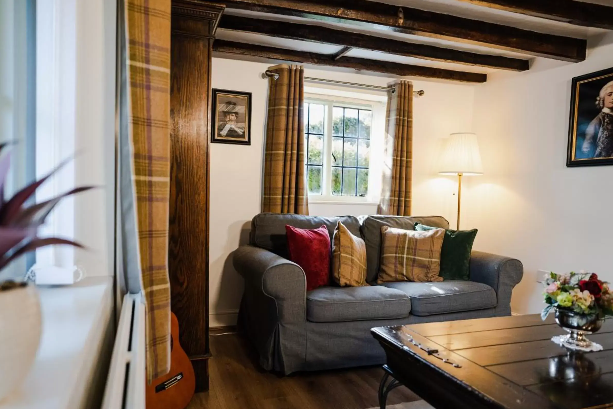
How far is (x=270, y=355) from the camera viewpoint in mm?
2380

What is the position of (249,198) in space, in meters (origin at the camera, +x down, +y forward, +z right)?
(-0.04, 3.41, -0.48)

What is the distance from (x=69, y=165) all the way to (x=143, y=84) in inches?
14.5

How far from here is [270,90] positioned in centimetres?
343

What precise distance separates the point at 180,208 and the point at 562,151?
120 inches

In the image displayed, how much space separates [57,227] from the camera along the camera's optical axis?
1.13 metres

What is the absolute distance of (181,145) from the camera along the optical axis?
6.93ft

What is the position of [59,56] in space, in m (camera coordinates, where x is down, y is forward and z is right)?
(-0.40, 1.11, -0.67)

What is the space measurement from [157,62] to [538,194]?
332cm

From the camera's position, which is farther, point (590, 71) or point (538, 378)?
point (590, 71)

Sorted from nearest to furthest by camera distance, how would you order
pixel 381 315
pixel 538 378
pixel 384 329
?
1. pixel 538 378
2. pixel 384 329
3. pixel 381 315

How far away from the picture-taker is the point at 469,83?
4.18 m

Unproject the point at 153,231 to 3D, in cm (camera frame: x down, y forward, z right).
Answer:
(9, 138, -53)

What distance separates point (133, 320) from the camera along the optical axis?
1.14 metres

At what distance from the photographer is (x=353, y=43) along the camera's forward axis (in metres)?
3.20

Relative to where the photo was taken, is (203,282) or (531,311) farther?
(531,311)

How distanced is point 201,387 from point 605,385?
1.78 metres

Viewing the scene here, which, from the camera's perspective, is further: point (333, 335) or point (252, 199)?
point (252, 199)

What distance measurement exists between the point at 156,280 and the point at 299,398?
46.2 inches

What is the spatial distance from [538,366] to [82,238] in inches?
60.2

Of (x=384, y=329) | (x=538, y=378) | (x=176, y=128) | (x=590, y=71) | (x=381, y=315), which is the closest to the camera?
(x=538, y=378)

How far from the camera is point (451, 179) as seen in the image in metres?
4.21

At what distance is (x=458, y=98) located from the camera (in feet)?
13.9
